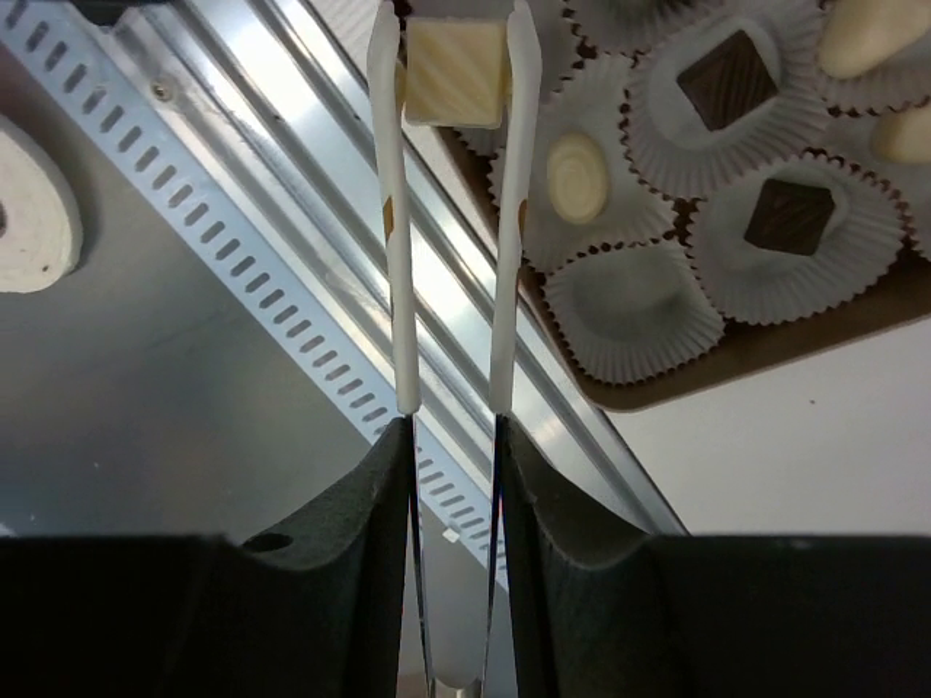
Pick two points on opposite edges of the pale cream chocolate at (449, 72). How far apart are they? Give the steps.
Physical size ≈ 2.5 cm
Edges: (408, 72), (507, 74)
Size in the image = √((507 - 408)² + (74 - 72)²) = 99 px
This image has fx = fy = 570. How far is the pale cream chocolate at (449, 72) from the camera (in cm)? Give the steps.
Depth = focal length × physical size / size in the image = 570 × 2.5 / 99 = 14.4 cm
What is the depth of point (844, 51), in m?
0.19
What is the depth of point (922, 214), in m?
0.21
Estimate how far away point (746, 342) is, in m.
0.24
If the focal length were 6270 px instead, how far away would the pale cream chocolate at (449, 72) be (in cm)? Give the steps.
Depth = focal length × physical size / size in the image = 6270 × 2.5 / 99 = 158.3 cm
